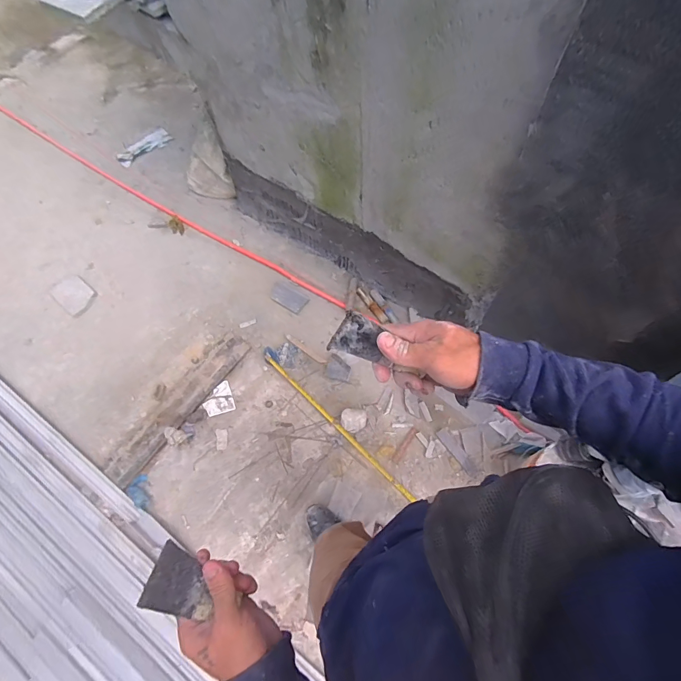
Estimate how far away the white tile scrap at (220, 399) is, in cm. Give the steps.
Opposite edges: (201, 406), (233, 396)
True size: about 13.1 cm
Size in the image = sqrt((233 - 201)^2 + (406 - 396)^2) = 34 px
Focal length: about 380 px
Depth = focal length * true size / size in the image = 380 * 13.1 / 34 = 146.4 cm
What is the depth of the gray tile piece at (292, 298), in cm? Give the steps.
Opposite edges: (273, 286), (305, 306)
True size: about 16.7 cm
Size in the image = sqrt((305 - 273)^2 + (306 - 286)^2) = 38 px
Depth = focal length * true size / size in the image = 380 * 16.7 / 38 = 167.0 cm
